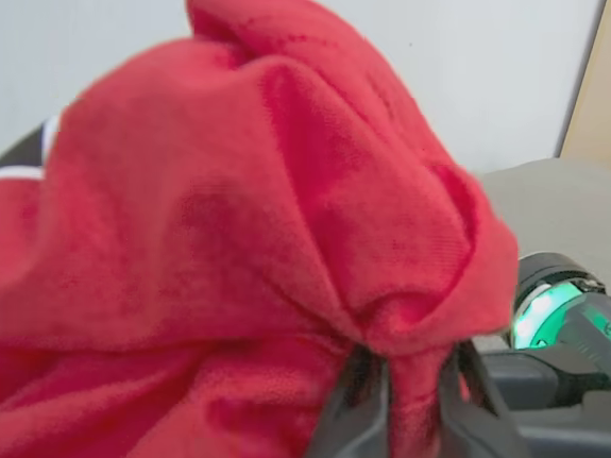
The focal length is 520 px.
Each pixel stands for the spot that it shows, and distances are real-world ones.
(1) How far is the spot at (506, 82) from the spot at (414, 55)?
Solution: 38.2 cm
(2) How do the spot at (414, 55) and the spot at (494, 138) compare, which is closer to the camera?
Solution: The spot at (414, 55)
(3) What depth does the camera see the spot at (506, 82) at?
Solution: 122.2 cm
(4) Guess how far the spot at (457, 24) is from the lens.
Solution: 102.0 cm
